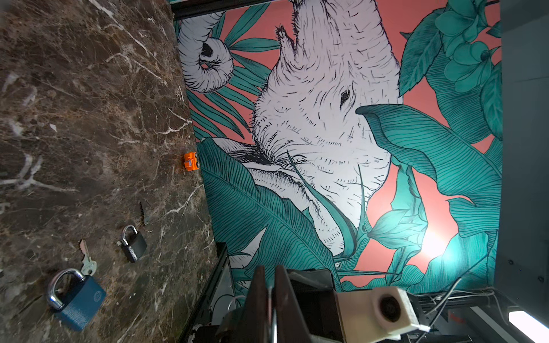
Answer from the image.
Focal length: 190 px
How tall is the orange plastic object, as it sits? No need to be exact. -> In this pose, the height of the orange plastic object is 28 millimetres.
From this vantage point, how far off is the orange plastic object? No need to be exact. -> The estimated depth of the orange plastic object from the camera is 478 millimetres.
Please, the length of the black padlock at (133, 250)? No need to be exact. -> The estimate for the length of the black padlock at (133, 250) is 48 millimetres.
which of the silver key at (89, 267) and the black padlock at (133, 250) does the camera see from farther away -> Of the two, the silver key at (89, 267) and the black padlock at (133, 250), the farther is the black padlock.
